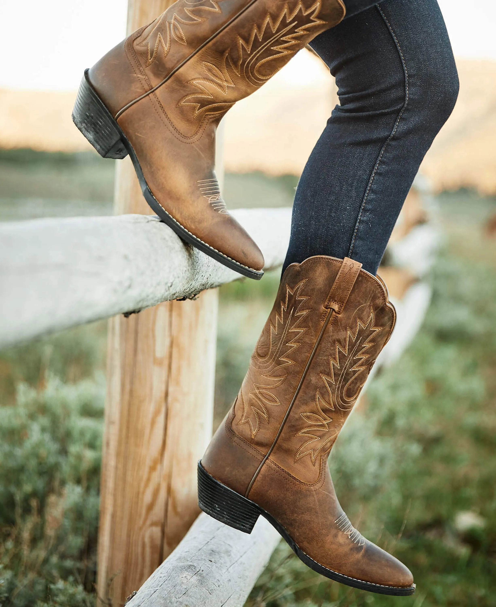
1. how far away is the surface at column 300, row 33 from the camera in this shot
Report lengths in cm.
74.1 centimetres
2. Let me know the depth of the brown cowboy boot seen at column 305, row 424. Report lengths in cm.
83.6 centimetres
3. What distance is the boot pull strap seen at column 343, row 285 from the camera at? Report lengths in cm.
79.6 centimetres
